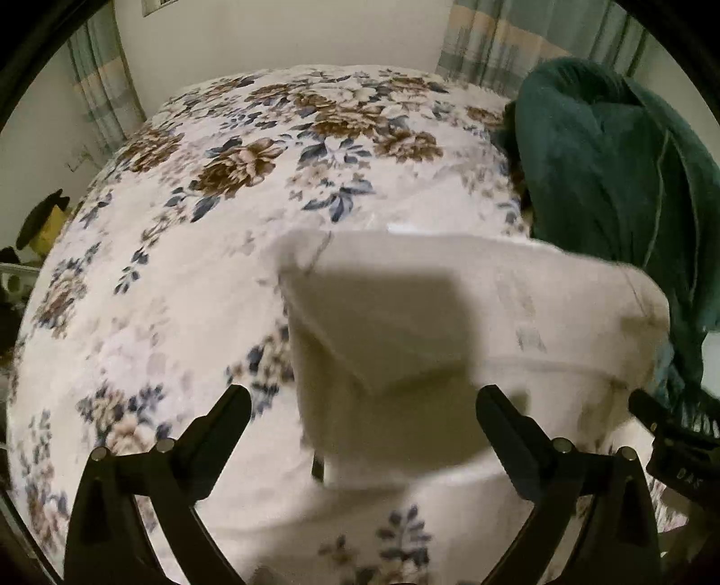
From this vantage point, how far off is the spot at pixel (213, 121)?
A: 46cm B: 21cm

A

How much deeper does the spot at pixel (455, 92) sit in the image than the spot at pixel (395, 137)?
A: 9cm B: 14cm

B

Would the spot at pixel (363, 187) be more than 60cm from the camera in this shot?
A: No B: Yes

A

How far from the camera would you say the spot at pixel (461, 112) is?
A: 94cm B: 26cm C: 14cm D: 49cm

D

